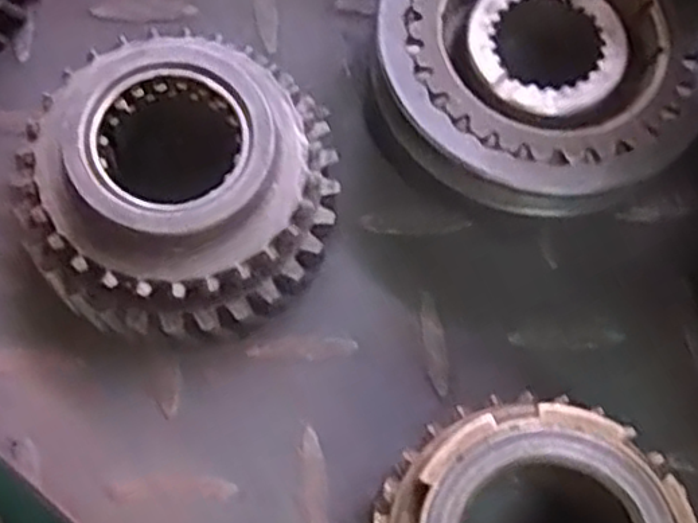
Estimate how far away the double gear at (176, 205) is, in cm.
17.0
